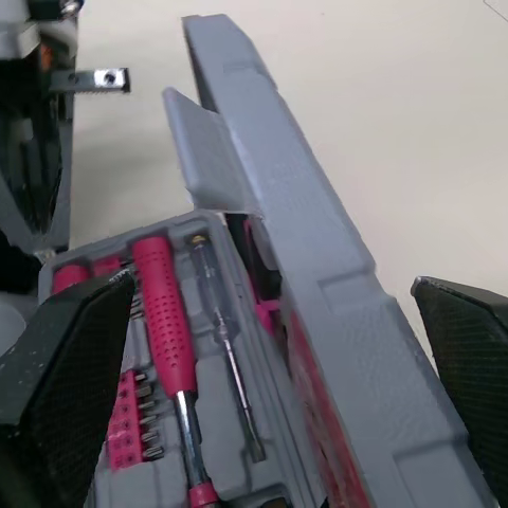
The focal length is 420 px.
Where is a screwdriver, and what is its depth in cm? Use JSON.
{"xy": [170, 341], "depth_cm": 22.5}
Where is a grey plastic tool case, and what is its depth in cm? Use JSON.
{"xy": [386, 436], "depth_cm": 7.7}
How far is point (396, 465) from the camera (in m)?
0.074
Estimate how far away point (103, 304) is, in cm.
7.9
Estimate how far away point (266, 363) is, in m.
0.211
